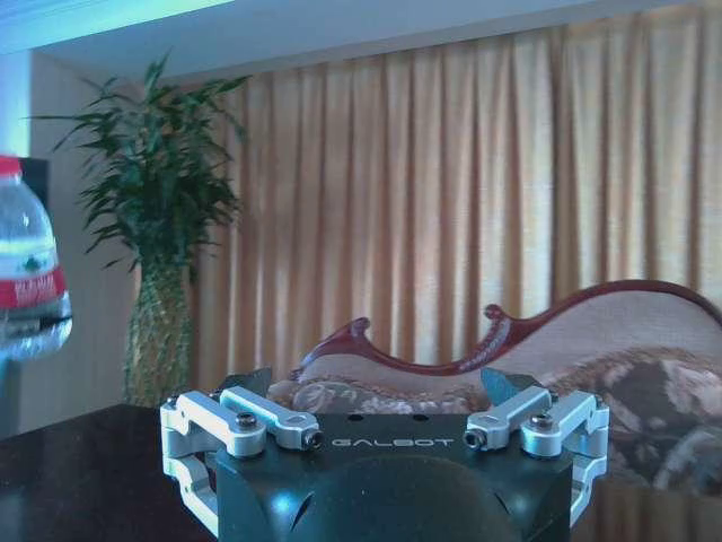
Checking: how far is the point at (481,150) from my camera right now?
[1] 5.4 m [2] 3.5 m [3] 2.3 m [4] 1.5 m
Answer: 3
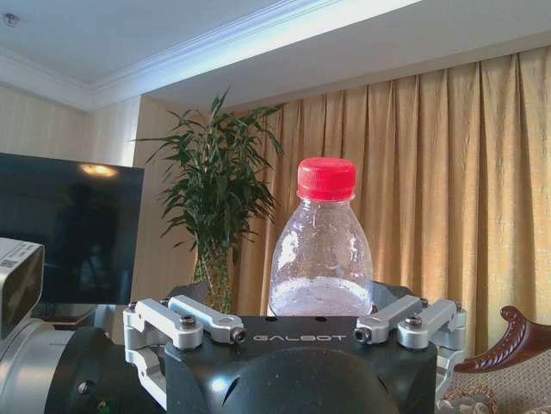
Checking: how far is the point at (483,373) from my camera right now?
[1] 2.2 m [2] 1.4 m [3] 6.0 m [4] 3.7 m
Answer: 2
